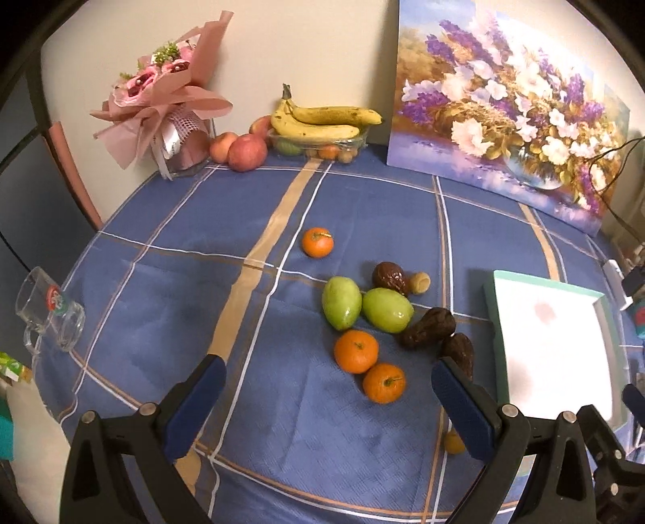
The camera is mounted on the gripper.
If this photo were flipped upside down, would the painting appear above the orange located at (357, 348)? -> no
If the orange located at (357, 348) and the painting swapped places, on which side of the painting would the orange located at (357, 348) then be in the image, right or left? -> right
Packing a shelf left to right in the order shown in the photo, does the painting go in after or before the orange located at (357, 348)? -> after
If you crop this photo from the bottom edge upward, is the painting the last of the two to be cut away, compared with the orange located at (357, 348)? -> yes
